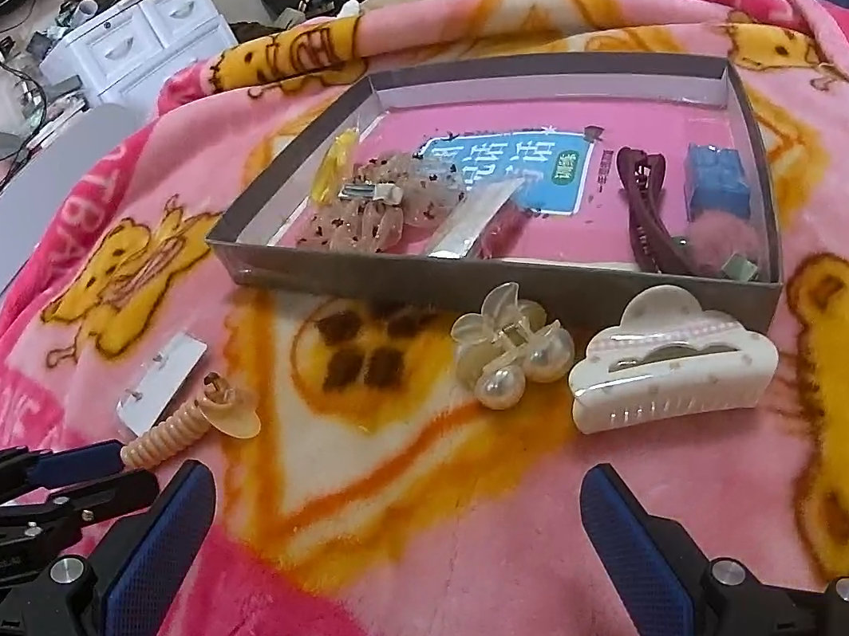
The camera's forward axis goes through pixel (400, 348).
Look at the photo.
**Where is the pearl clip located with respect to the camera? Answer as x, y, z in centimetres, with axes x right, y down, z forward.**
(4.0, 0.7, 17.6)

